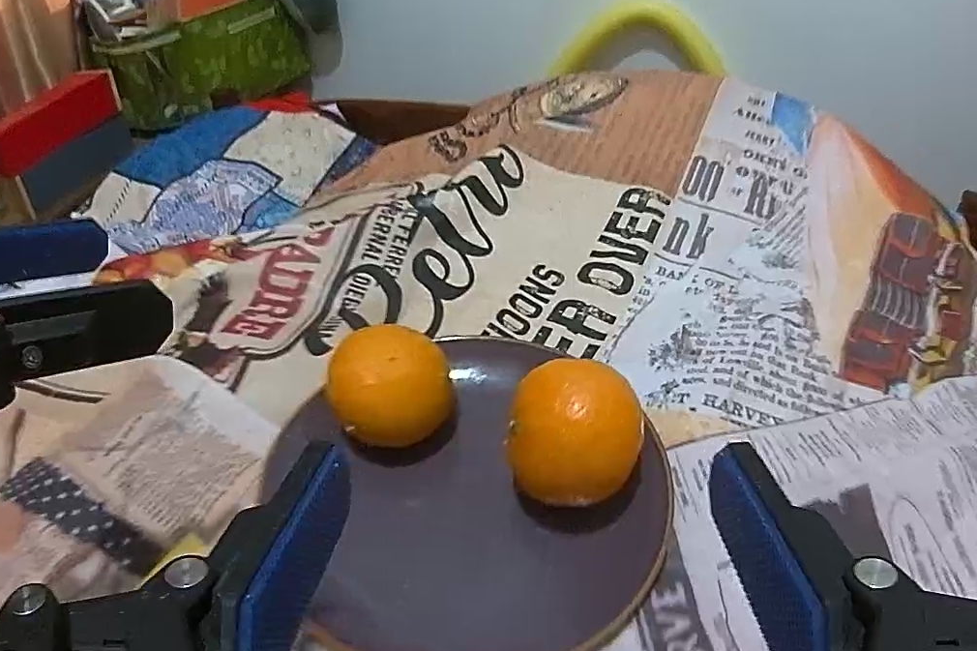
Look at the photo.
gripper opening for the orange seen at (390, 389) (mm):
63
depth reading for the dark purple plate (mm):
241
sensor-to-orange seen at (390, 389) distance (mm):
278
